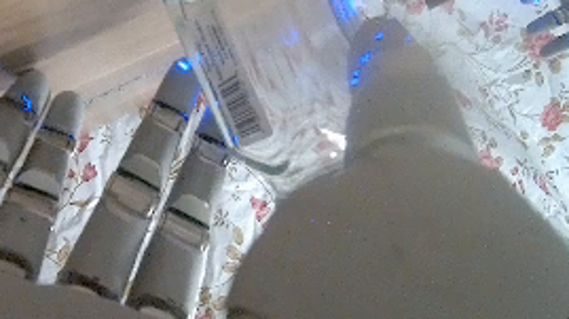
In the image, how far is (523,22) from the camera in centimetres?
111.8

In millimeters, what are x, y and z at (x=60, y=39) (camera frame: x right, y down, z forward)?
(-74, -38, 147)

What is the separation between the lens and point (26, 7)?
10.7cm

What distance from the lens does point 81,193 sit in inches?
21.95

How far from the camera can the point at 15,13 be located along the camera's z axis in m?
0.107

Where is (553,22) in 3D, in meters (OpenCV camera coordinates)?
(0.244, -0.122, 0.561)

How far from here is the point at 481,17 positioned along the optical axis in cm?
109.4

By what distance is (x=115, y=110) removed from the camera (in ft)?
1.571

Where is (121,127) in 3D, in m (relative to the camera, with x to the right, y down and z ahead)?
(-0.215, -0.040, 0.602)

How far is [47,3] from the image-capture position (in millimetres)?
115

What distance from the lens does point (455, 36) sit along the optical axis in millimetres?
1063

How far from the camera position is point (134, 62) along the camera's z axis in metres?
0.268
